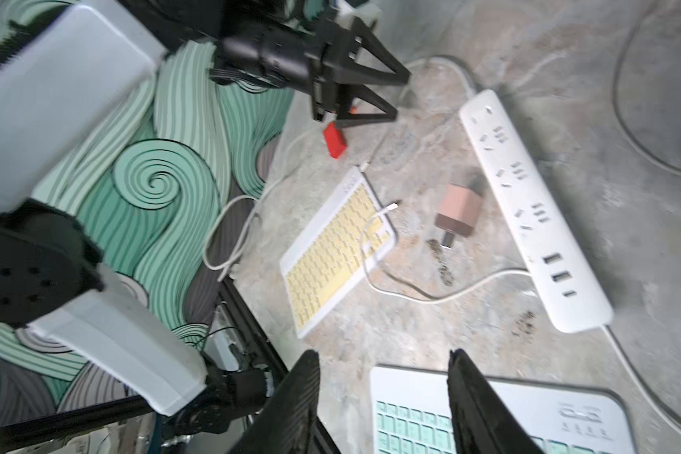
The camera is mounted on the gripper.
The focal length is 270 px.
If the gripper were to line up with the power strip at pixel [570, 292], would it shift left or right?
Right
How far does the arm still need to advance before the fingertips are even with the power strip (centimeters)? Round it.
Approx. 10cm
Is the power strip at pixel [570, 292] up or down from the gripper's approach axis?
Down
